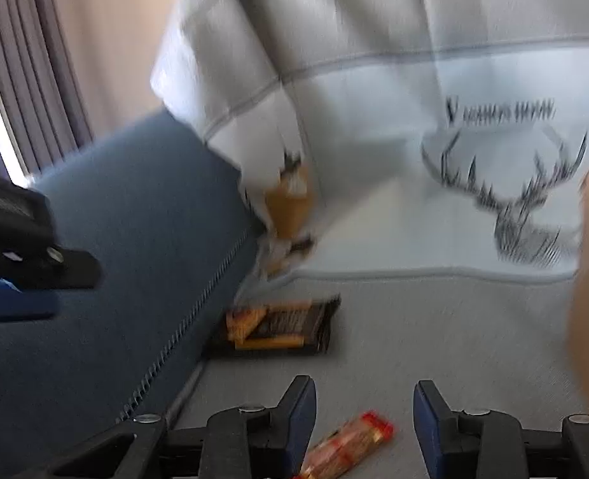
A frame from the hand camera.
(1) Which of these is closer to the viewer: the curtain located at (20, 42) or the deer-print cloth located at (497, 157)?
Solution: The deer-print cloth
(2) Which of these is closer to the viewer: point (539, 11) or the dark blue armrest located at (128, 234)?
Solution: The dark blue armrest located at (128, 234)
(3) Which of these is closer to the viewer: point (338, 135) or point (86, 234)?
Solution: Point (86, 234)
(4) Which of these is closer to the viewer: point (159, 380) or point (198, 164)?
Solution: Point (159, 380)
(5) Which of these is closer to the viewer: point (228, 179) or point (446, 292)?
Solution: Point (446, 292)
(6) Work out how far the dark blue armrest located at (128, 234) is from the curtain located at (20, 42). Answer in cm.
Solution: Around 67.3 cm
